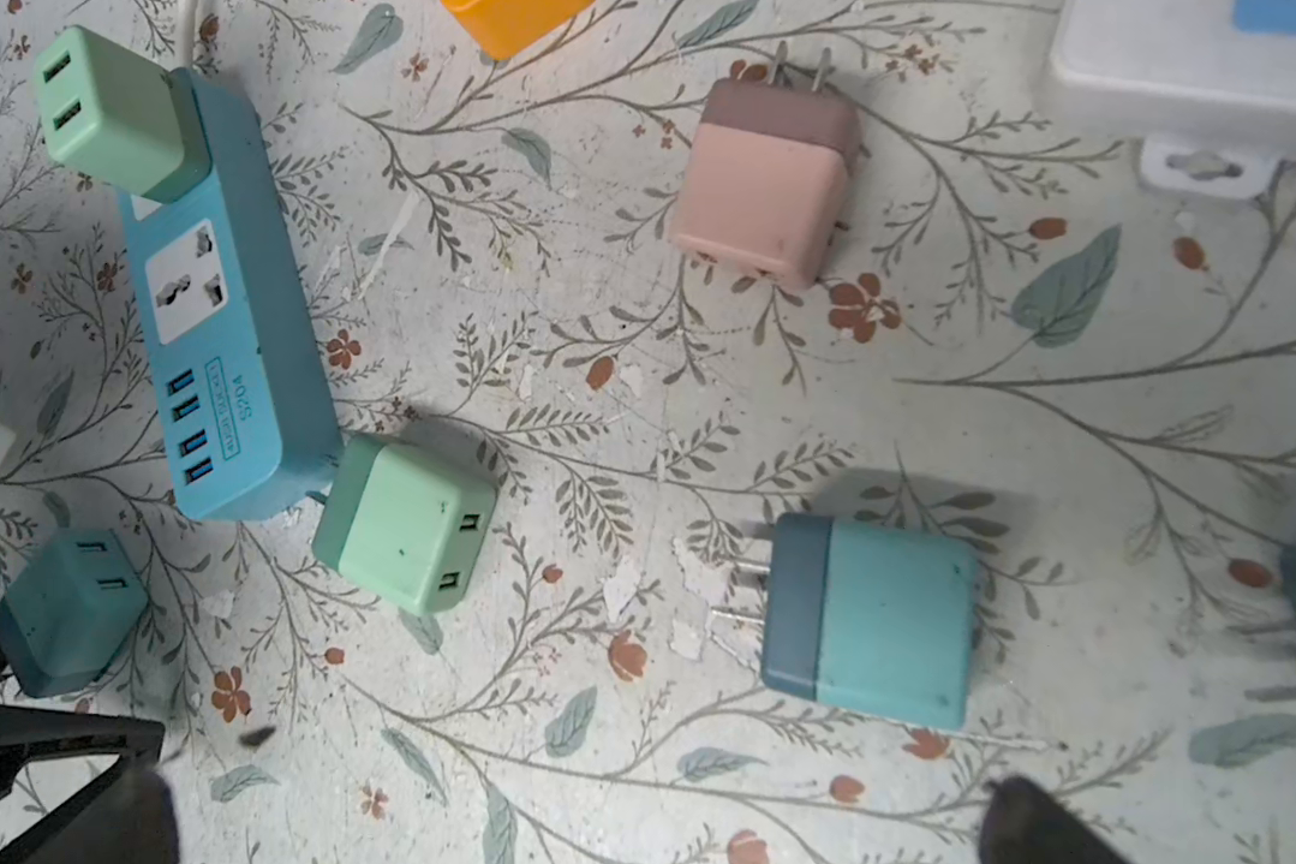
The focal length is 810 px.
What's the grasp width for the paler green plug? 2.0 inches or so.
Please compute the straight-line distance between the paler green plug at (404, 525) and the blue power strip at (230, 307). I'd say 4.0 inches.
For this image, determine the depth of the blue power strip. Estimated at 11.1 inches.
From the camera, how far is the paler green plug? 9.6 inches or so.
